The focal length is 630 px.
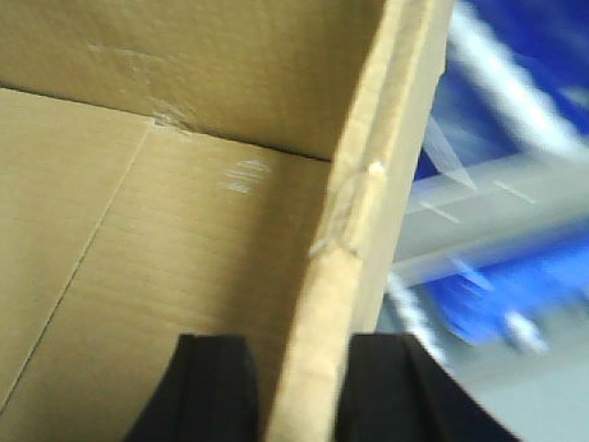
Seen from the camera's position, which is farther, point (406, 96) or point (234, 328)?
point (234, 328)

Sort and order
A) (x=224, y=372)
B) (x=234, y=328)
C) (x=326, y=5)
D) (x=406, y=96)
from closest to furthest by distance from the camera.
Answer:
(x=224, y=372) → (x=406, y=96) → (x=326, y=5) → (x=234, y=328)

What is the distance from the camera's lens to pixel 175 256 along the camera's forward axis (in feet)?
1.054

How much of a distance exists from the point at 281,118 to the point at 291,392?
0.247m

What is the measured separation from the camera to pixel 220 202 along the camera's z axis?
1.108 feet

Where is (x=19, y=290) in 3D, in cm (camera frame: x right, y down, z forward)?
(-13.9, 3.5, 32.3)

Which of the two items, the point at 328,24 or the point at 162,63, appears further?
the point at 162,63

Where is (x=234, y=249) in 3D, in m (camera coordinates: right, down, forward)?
(-0.031, 0.015, 0.325)

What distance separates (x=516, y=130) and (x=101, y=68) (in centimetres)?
29.0

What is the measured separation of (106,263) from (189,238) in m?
0.044

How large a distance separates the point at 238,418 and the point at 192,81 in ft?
0.865

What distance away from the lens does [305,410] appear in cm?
9.4

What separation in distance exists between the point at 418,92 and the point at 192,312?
0.188 metres

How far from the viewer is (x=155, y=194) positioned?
342 millimetres

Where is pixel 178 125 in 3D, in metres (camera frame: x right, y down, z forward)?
(-0.067, -0.055, 0.362)

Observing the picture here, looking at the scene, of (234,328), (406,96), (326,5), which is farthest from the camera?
(234,328)

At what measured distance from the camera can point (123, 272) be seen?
12.67 inches

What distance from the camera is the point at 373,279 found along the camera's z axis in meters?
0.143

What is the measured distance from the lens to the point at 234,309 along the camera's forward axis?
0.309 m

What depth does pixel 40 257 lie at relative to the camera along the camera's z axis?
13.01 inches

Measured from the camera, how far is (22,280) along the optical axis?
0.325 metres

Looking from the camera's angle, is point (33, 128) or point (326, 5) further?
point (33, 128)

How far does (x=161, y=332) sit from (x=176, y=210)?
0.066 m
